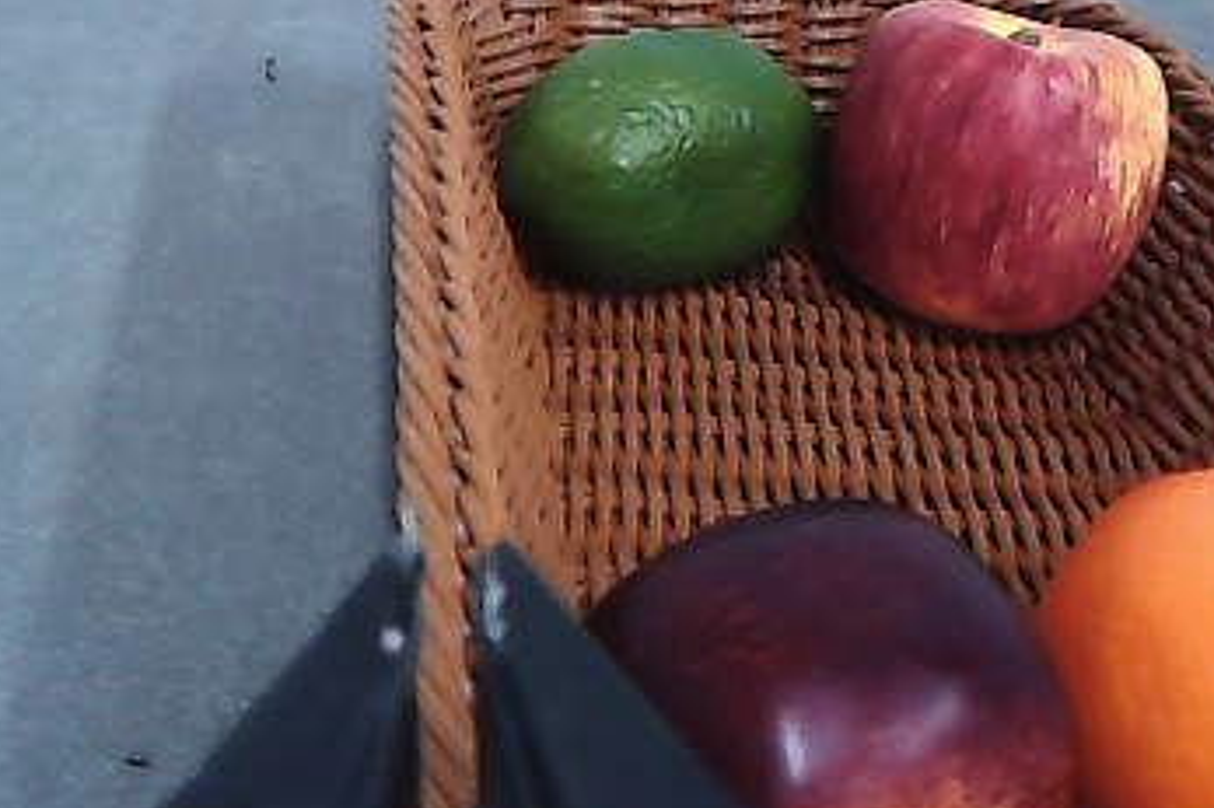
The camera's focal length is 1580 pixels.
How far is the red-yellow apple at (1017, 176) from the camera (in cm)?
32.7
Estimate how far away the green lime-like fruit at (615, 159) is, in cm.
35.6
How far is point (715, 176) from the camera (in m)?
0.341
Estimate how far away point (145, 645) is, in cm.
27.7
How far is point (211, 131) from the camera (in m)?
0.435
